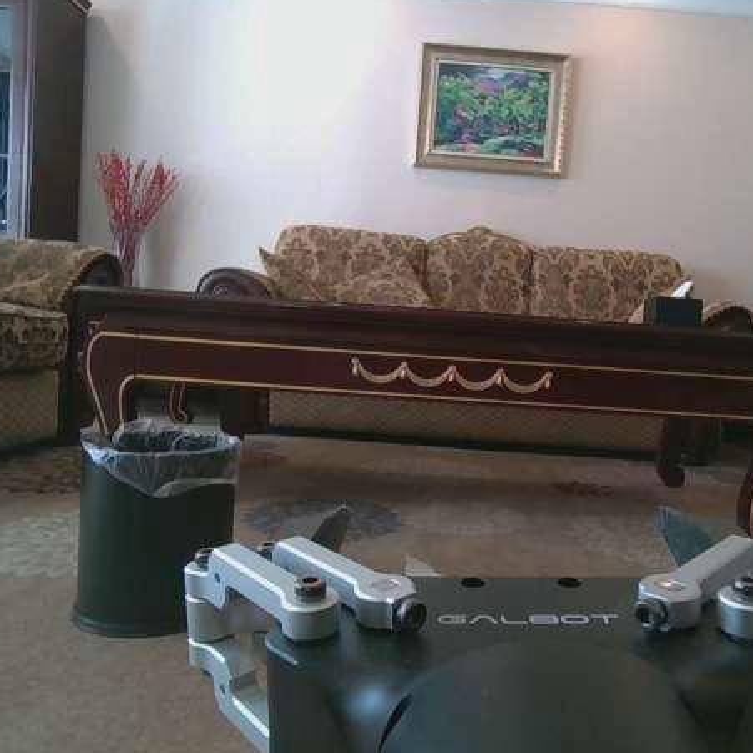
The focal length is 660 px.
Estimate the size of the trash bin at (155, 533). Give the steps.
True size ≈ 33.9 cm
Opposite edges: (150, 635), (162, 425)
Apparent size = √((162 - 150)² + (635 - 425)²) = 210 px
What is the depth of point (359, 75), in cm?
349.2
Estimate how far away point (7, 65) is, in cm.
310.0
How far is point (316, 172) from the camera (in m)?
3.52
